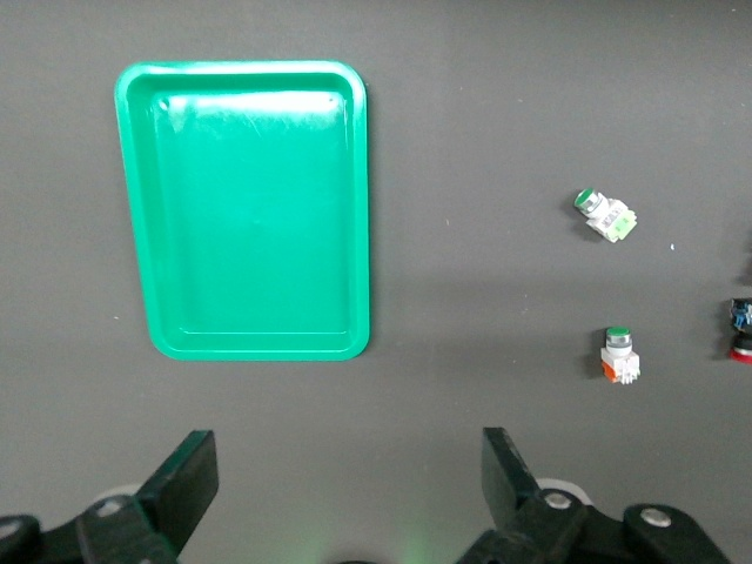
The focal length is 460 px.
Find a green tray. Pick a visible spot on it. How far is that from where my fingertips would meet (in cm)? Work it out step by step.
Where the fingertips would meet: at (351, 459), depth: about 16.4 cm
Green tray: at (241, 212), depth: about 53.0 cm
Forward = object depth - fingertip depth = 53.0 - 16.4 = 36.6 cm
Right of the fingertips: about -15.1 cm
Down from the fingertips: about -15.0 cm
Distance = sqrt(forward^2 + right^2 + down^2) = sqrt(36.6^2 + (-15.1)^2 + (-15.0)^2) = 42.3 cm
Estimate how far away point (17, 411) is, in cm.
60.6
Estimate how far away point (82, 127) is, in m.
0.508
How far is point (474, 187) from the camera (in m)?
0.519
